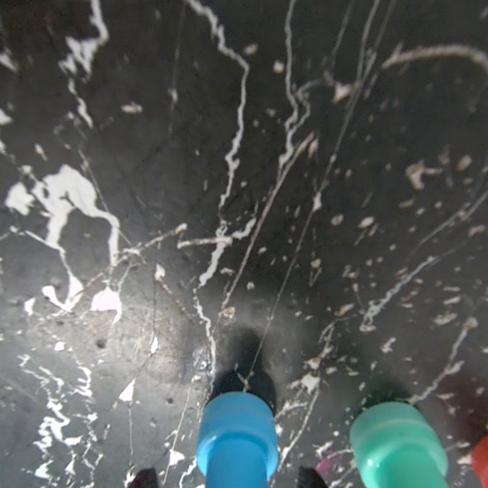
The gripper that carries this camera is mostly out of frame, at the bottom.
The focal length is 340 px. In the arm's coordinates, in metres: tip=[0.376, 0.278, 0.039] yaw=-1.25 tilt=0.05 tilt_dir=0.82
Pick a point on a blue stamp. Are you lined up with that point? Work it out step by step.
Blue stamp: at (233, 485)
Where the gripper would land: (232, 486)
Error right in the picture ≈ 0.001 m
Error up in the picture ≈ 0.006 m
Picture right, in the arm's axes = (cos(yaw), sin(yaw)) = (cos(-1.25), sin(-1.25)) = (0.315, -0.949)
Picture up, in the arm's axes = (-sin(yaw), cos(yaw)) = (0.949, 0.315)
Move = error right · picture right + error up · picture up = 0.001 · (0.315, -0.949) + 0.006 · (0.949, 0.315) = (0.006, 0.001) m
New position = tip + move = (0.376, 0.278) + (0.006, 0.001) = (0.382, 0.279) m
Length of the move = √(0.006² + 0.001²) = 0.006 m
Lined up (within 0.02 m)? 0.006 < 0.02, so yes
